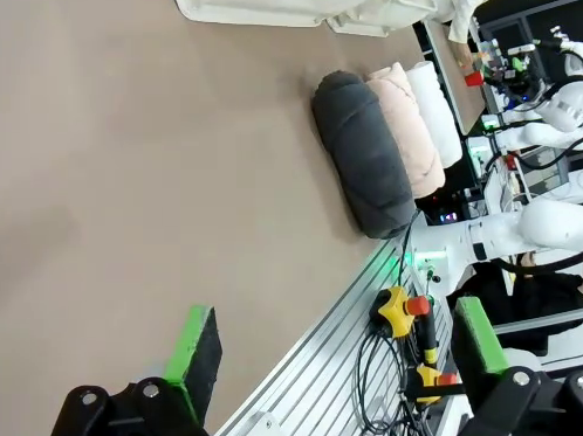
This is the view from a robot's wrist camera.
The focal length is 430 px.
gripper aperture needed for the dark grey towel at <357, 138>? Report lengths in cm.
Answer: 7.7 cm
